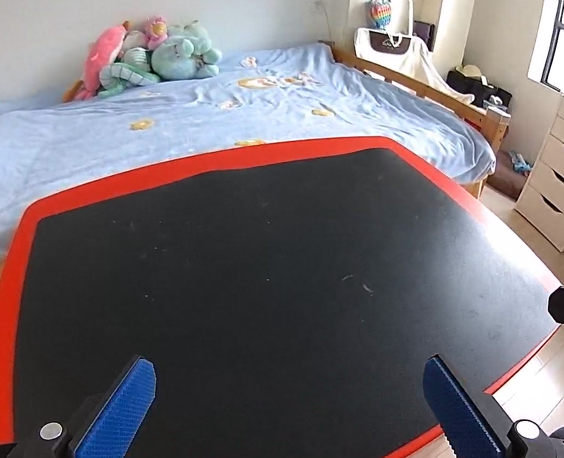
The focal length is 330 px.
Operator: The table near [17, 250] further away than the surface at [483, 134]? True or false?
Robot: False
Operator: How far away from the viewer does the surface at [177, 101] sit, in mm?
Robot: Roughly 1008mm from the viewpoint.
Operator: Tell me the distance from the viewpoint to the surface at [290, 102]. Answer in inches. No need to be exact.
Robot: Estimated at 40in.
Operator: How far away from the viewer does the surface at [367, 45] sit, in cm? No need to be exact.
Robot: It's roughly 148cm from the lens.
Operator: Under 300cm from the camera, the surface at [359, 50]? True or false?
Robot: True
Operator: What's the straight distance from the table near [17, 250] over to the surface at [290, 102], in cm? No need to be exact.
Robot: 89cm
